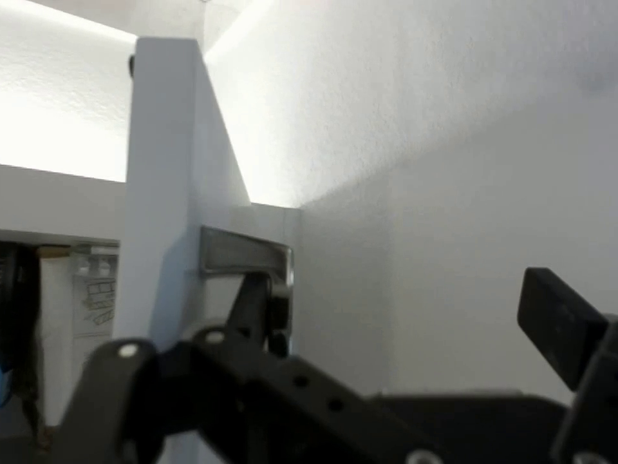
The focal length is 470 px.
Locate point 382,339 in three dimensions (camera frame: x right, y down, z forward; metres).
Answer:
(0.068, 0.101, 0.444)

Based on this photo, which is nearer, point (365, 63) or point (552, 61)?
point (552, 61)

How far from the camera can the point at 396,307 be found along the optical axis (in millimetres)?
432

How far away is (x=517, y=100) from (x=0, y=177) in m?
0.420

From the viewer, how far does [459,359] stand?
0.375 m

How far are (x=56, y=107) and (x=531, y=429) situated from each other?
2.663ft

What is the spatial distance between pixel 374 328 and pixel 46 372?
0.341 meters

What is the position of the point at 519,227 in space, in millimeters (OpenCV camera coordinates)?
(152, -3, 344)

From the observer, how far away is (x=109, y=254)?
0.489 m

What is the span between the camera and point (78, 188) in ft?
1.404

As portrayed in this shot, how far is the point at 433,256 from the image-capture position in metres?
0.404

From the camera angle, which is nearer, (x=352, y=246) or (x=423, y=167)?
(x=423, y=167)

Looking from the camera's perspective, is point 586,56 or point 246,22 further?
point 246,22

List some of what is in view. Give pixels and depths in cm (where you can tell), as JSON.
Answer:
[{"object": "white box", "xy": [56, 323], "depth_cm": 49.2}, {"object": "white door", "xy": [161, 174]}, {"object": "pale wall", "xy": [454, 226], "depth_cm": 39.0}, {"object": "metal handle", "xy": [242, 251]}]

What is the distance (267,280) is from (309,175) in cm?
42.5

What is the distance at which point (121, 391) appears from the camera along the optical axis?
0.092m

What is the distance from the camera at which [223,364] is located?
0.339ft

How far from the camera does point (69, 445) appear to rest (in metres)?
0.080
